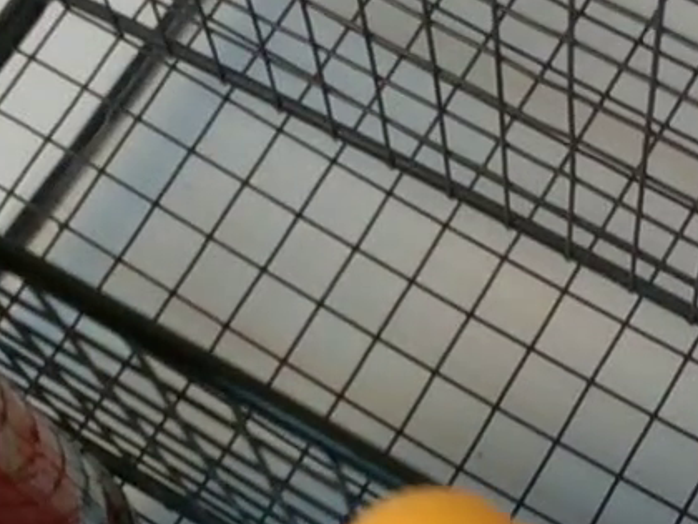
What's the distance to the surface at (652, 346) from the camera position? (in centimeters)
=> 32.7 centimeters
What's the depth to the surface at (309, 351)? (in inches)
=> 13.3 inches
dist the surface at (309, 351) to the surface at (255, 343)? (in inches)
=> 0.5 inches
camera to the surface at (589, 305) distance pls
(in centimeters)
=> 33.2 centimeters
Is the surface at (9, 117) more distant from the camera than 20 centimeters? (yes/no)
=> yes
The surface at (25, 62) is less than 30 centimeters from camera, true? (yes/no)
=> no
